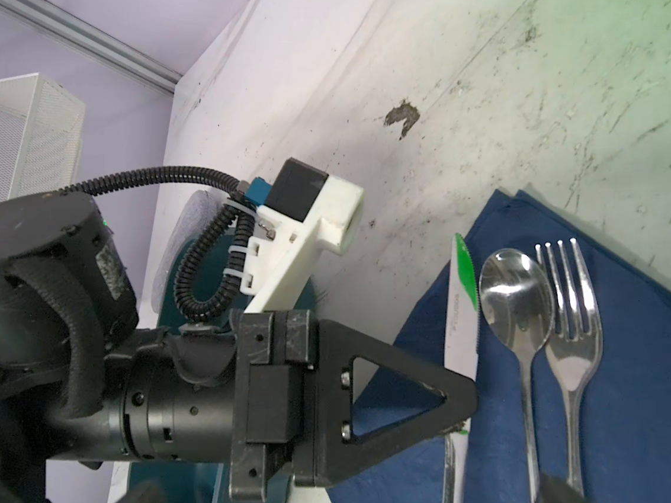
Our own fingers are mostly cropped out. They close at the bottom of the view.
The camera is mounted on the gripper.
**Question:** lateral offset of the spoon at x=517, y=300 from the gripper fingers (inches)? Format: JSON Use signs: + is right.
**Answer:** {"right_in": 3.3}

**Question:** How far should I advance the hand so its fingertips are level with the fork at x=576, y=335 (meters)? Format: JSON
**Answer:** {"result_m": 0.081}

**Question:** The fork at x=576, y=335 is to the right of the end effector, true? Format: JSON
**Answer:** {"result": true}

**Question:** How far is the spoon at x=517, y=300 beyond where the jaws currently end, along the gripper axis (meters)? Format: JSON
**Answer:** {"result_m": 0.097}

